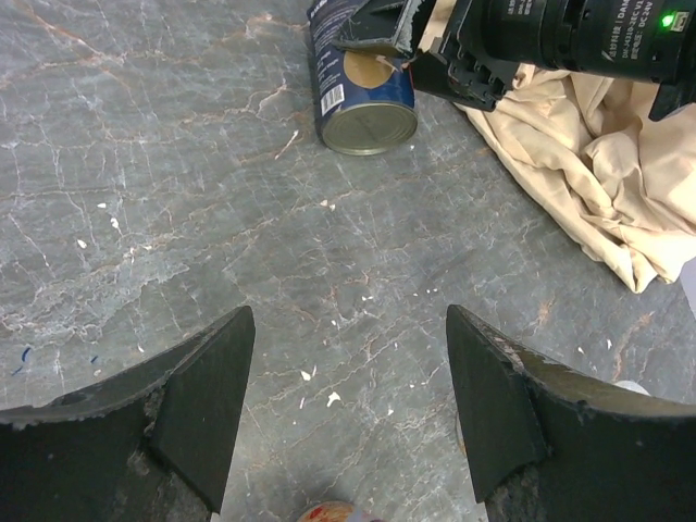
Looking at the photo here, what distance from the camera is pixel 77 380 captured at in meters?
0.228

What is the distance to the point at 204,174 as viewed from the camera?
0.290 m

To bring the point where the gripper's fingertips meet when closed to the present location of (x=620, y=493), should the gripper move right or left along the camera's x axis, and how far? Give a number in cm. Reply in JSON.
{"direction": "right", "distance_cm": 3.8}

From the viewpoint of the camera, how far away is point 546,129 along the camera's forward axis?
43.6 cm

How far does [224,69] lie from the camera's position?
318 millimetres

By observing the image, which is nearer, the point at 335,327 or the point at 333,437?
the point at 333,437

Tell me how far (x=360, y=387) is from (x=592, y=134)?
15.02 inches

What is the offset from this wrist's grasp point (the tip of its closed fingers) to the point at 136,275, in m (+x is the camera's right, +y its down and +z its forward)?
(-0.129, -0.010, 0.105)

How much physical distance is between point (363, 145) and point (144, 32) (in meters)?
0.176

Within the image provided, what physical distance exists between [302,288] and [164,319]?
92 mm

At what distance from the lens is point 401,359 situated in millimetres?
322

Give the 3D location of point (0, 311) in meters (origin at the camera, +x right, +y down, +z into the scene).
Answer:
(-0.186, 0.027, 0.221)

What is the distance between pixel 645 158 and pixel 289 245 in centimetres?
35.3

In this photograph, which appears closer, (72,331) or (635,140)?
(72,331)

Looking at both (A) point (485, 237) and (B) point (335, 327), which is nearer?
(B) point (335, 327)

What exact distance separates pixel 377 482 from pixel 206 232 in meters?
0.205

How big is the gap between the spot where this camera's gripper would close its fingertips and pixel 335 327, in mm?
158

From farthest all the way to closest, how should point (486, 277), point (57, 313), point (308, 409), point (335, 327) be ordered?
point (486, 277) > point (335, 327) > point (308, 409) > point (57, 313)

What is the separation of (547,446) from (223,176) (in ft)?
0.892

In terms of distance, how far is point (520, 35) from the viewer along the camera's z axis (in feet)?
0.757

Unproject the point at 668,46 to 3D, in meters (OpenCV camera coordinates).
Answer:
(0.140, -0.095, 0.187)

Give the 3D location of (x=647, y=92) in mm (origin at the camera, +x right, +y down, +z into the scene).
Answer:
(278, -159, 398)

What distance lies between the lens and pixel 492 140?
0.420 m

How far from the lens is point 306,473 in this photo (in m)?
0.269

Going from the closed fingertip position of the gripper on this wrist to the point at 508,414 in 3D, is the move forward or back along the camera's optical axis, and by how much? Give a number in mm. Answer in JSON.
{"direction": "back", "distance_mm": 61}

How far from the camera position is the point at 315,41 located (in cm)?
32.9

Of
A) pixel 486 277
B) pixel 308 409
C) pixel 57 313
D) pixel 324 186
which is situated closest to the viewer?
pixel 57 313
